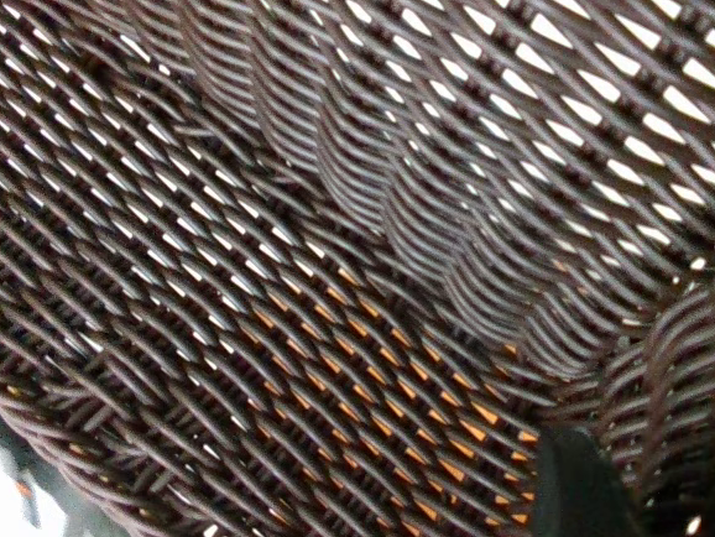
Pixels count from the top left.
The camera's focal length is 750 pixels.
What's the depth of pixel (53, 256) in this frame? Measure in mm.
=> 207 millimeters
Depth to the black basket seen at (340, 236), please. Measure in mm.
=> 211 millimeters
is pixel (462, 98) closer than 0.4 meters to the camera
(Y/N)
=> Y
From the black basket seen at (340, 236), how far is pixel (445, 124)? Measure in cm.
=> 4.9 centimeters
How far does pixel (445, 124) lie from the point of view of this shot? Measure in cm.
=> 17.7 centimeters
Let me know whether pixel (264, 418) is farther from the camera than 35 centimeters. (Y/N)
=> N
